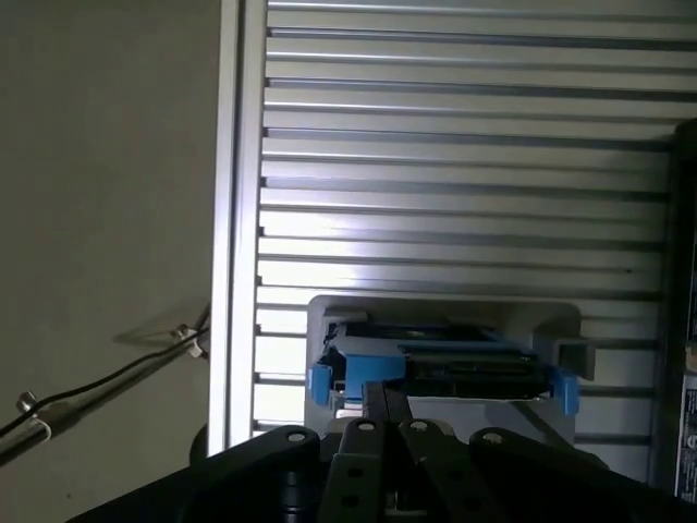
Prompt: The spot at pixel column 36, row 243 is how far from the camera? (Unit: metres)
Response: ~1.176m

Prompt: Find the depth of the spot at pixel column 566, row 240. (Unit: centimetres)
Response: ~33.9cm

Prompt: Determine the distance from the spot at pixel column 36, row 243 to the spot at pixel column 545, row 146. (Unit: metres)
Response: ~1.329m

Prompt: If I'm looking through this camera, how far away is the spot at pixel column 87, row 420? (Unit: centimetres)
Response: ~117.9cm

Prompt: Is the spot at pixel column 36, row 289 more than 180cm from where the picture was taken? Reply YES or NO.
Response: NO

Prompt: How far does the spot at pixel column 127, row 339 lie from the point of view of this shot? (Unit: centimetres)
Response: ~117.4cm

